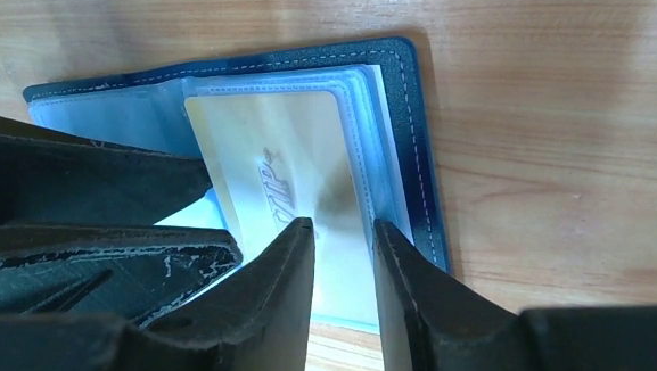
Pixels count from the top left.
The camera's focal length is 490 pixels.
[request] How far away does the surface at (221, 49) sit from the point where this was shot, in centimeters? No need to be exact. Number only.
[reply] 15
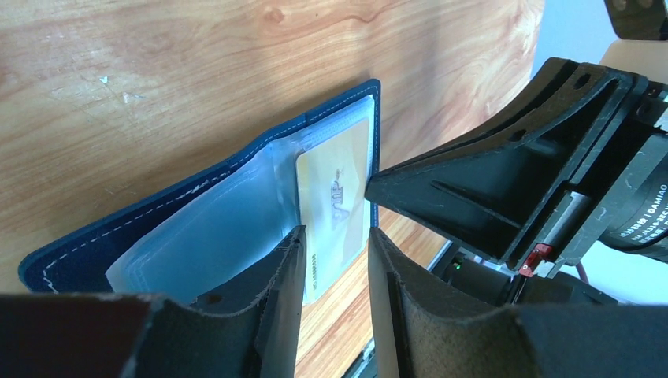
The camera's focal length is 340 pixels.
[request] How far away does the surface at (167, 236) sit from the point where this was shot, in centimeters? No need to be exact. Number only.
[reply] 11
